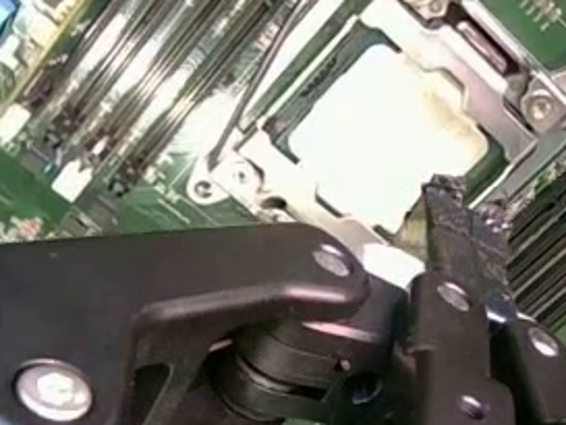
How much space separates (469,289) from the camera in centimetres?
12.4

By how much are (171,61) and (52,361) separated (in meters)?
0.157

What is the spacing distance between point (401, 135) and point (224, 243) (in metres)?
0.123

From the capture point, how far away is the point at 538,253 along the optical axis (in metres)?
0.236

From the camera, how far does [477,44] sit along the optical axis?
211 millimetres

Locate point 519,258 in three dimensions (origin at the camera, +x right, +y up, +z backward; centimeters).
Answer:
(7.0, -1.3, -23.8)

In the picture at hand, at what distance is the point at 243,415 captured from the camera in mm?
113

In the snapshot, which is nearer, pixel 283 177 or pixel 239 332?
pixel 239 332

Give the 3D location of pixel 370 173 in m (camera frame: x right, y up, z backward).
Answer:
(0.024, 0.011, -0.226)

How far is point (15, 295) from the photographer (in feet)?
0.271

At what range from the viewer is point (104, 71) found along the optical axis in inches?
8.91

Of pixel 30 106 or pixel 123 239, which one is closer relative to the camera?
pixel 123 239

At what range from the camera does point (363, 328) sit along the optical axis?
4.44 inches

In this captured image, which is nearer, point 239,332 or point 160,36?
point 239,332

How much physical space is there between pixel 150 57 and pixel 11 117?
0.038m

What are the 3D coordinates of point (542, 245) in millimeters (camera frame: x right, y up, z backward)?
(76, -10, -235)

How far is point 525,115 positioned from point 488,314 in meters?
0.111

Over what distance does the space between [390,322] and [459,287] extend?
1.4 cm

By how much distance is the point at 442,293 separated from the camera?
0.118 m

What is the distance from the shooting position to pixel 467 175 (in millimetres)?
226
